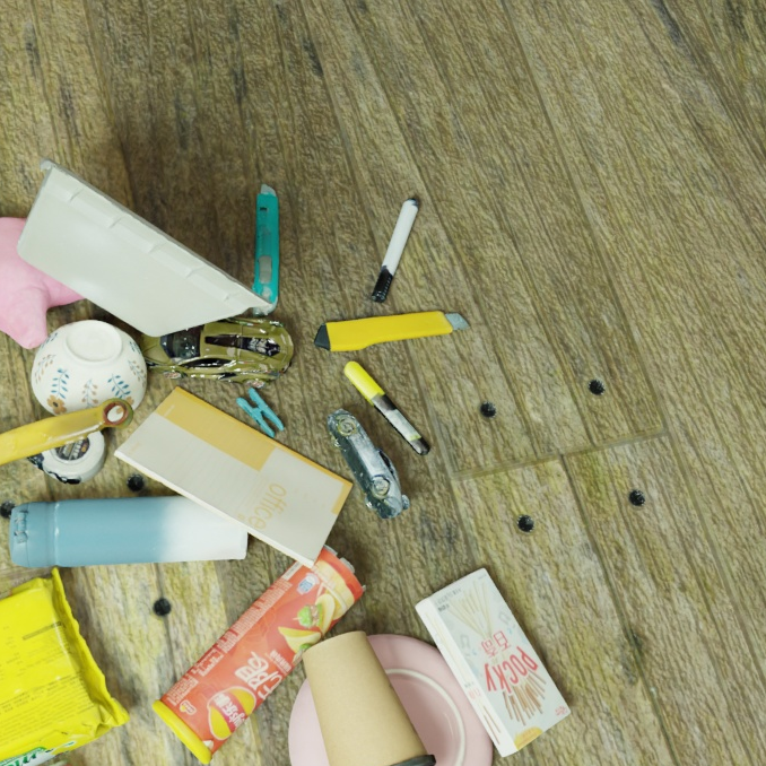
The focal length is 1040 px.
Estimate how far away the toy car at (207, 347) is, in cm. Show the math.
Opposite edges: (139, 337), (293, 357)
Real size parallel to the image plane ≈ 15.8 cm
Size in pixels = √((293 - 139)² + (357 - 337)²) = 155 px
Distance from the camera = focal length · real size / size in pixels = 1040 · 15.8 / 155 = 106.0 cm
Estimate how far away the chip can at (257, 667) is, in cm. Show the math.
Opposite edges: (177, 737), (350, 563)
Real size parallel to the image plane ≈ 22.4 cm
Size in pixels = √((350 - 177)² + (737 - 563)²) = 245 px
Distance from the camera = focal length · real size / size in pixels = 1040 · 22.4 / 245 = 95.1 cm
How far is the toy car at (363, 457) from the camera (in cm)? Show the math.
Opposite edges: (340, 409), (396, 516)
Real size parallel to the image plane ≈ 12.0 cm
Size in pixels = √((396 - 340)² + (516 - 409)²) = 121 px
Distance from the camera = focal length · real size / size in pixels = 1040 · 12.0 / 121 = 103.1 cm
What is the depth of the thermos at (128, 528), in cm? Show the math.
Opposite edges: (8, 538), (245, 531)
Real size parallel to the image plane ≈ 22.2 cm
Size in pixels = √((245 - 8)² + (538 - 531)²) = 237 px
Distance from the camera = focal length · real size / size in pixels = 1040 · 22.2 / 237 = 97.4 cm
